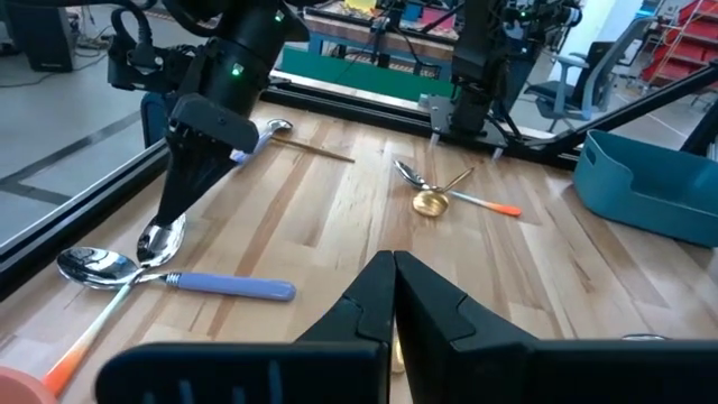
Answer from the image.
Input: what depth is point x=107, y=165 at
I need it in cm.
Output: around 185.4 centimetres
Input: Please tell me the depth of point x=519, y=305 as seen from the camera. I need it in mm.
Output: around 324 millimetres
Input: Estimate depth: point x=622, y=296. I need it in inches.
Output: around 14.2 inches
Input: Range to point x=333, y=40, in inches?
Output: around 61.6 inches
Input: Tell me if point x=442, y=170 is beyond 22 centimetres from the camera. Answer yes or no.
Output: yes
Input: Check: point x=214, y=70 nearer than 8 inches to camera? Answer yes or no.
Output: no
